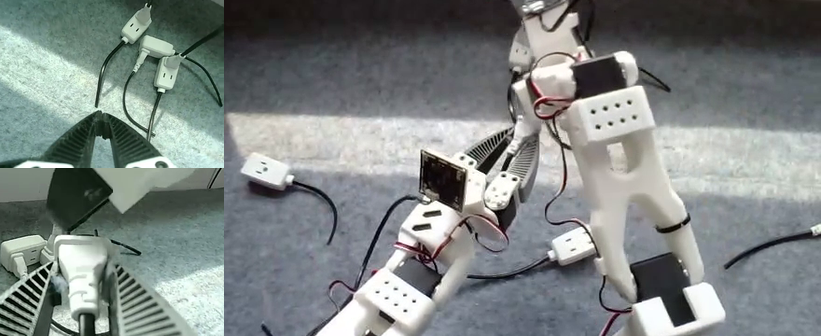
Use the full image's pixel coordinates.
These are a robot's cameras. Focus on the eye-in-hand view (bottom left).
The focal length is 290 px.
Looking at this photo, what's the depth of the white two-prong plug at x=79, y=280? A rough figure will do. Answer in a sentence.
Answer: The camera is separated from the white two-prong plug at x=79, y=280 by 11 centimeters.
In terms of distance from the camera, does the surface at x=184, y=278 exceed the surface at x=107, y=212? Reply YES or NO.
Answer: NO
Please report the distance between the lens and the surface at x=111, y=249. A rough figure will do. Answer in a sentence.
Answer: The scene depth at the surface at x=111, y=249 is 13 centimeters.
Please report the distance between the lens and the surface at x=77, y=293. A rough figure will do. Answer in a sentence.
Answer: As far as I can tell, the surface at x=77, y=293 is 11 centimeters from the camera.
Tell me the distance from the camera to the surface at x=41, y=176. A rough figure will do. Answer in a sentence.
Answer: The camera is separated from the surface at x=41, y=176 by 43 centimeters.
